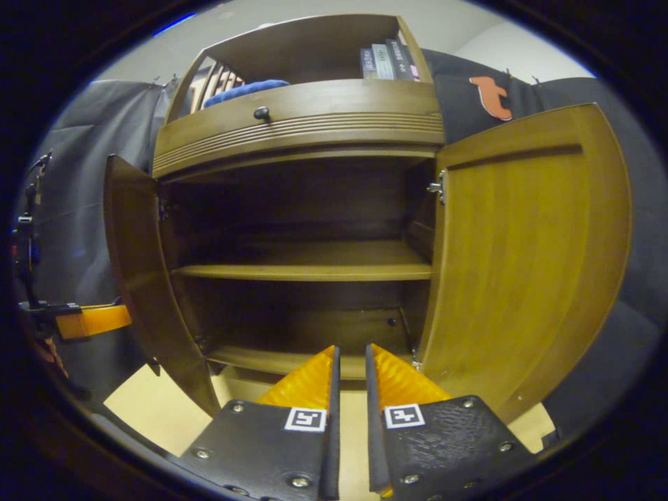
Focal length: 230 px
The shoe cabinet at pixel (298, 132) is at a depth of 28 centimetres.
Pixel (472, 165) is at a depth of 19 centimetres.
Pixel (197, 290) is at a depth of 46 centimetres.
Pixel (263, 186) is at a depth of 58 centimetres.
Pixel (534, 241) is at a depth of 12 centimetres.
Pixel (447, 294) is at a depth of 28 centimetres.
